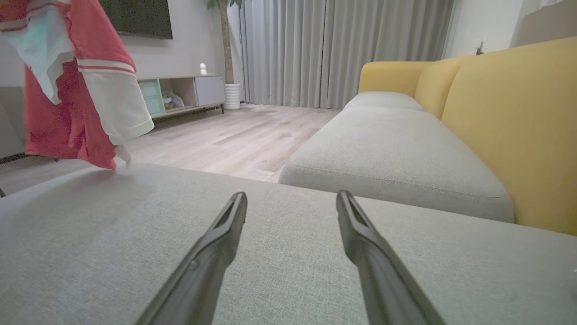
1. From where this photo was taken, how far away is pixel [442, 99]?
About 131.9 cm from the camera.
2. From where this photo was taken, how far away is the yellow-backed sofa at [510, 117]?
About 59.1 cm from the camera.
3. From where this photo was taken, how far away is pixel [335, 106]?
About 351.4 cm from the camera.
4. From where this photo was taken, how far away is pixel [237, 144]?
About 186.0 cm from the camera.
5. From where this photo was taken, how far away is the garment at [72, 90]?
About 35.8 cm from the camera.
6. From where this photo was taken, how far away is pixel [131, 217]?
About 30.0 cm from the camera.
